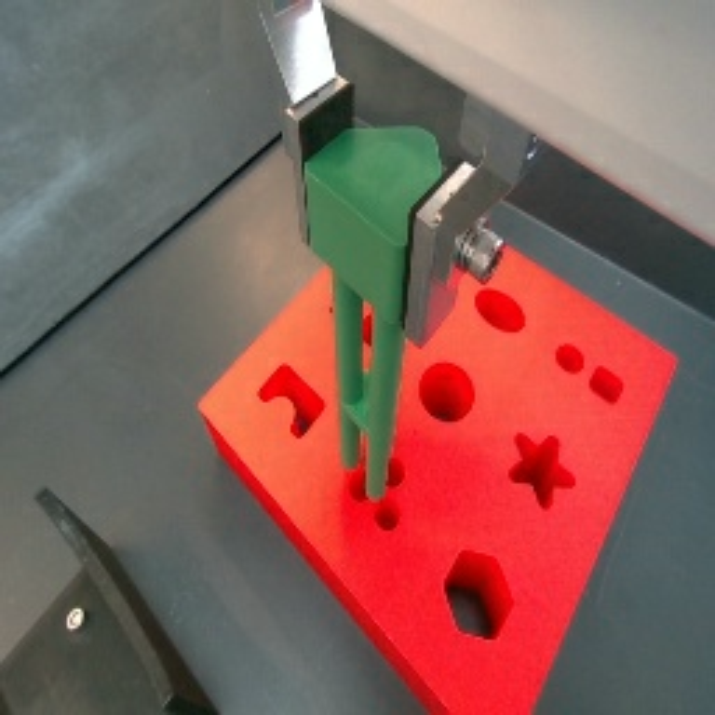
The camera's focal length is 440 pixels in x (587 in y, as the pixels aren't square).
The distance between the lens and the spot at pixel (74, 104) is 395 mm.
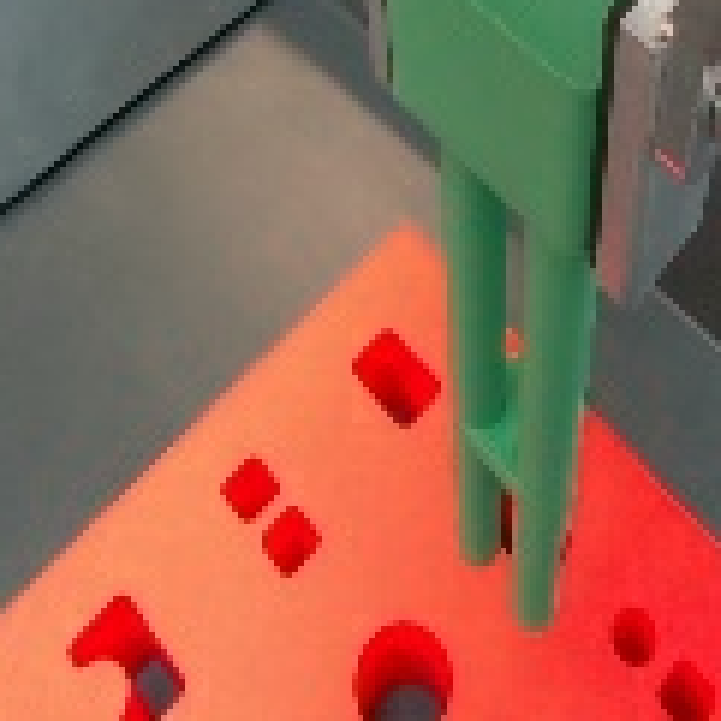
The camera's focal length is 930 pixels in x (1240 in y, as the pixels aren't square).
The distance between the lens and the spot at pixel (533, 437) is 173 mm.
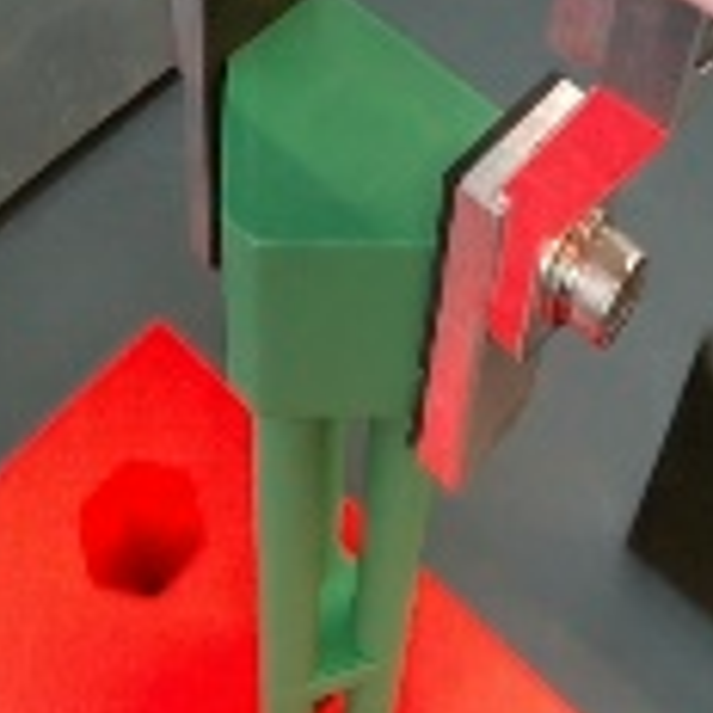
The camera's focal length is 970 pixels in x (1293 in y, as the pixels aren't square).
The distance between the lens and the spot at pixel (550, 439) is 341 mm.
